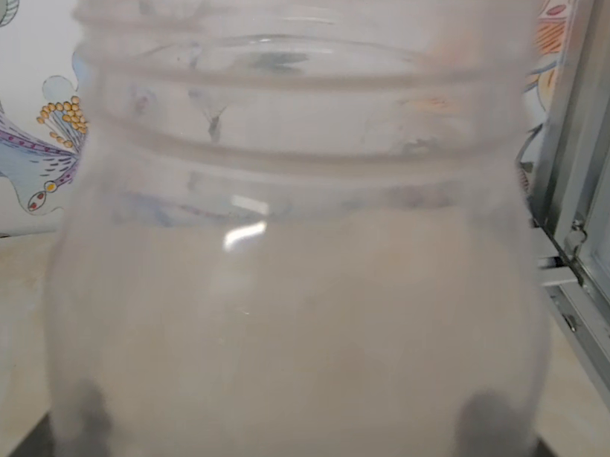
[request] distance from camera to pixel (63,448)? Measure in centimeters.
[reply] 8.5 centimeters or so.
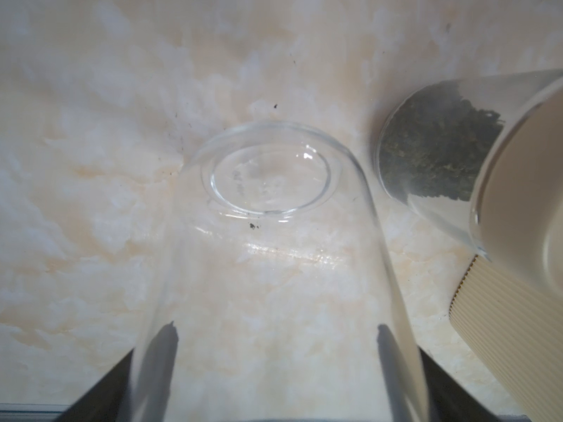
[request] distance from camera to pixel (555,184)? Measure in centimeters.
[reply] 7.5 centimeters or so.
